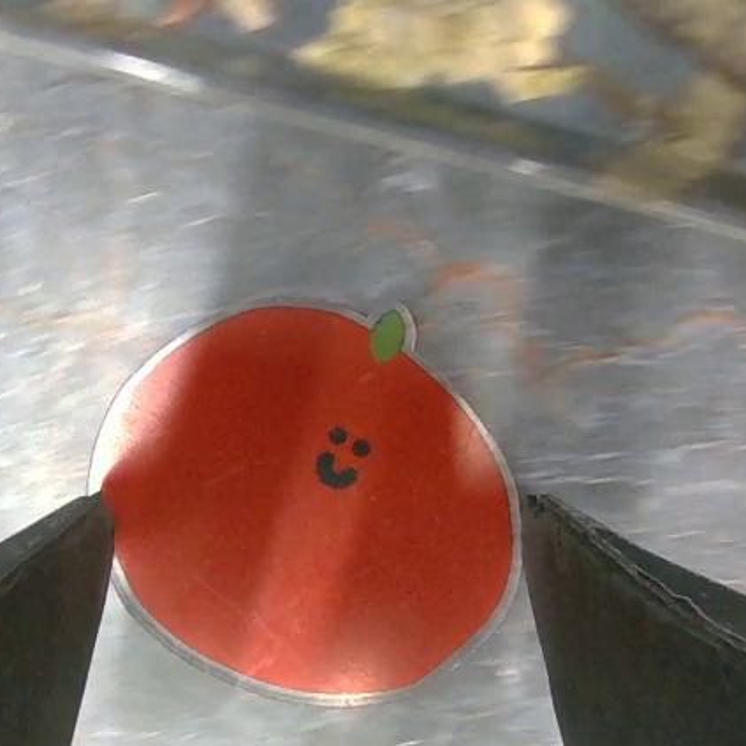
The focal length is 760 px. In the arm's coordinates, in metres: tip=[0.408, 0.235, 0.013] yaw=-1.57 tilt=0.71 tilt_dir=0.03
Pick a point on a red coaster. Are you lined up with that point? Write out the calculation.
Red coaster: pixel (301, 479)
Going straight down, the gripper lands at: (313, 507)
Error right in the picture ≈ -0.002 m
Error up in the picture ≈ 0.006 m
Picture right, in the arm's axes = (cos(yaw), sin(yaw)) = (cos(-1.57), sin(-1.57)) = (0.001, -1.000)
Picture up, in the arm's axes = (-sin(yaw), cos(yaw)) = (1.000, 0.001)
Move = error right * picture right + error up * picture up = -0.002 * (0.001, -1.000) + 0.006 * (1.000, 0.001) = (0.006, 0.002) m
New position = tip + move = (0.408, 0.235) + (0.006, 0.002) = (0.414, 0.237) m
Length of the move = sqrt(0.006^2 + 0.002^2) = 0.006 m
Lined up (within 0.02 m)? 0.006 < 0.02, so yes
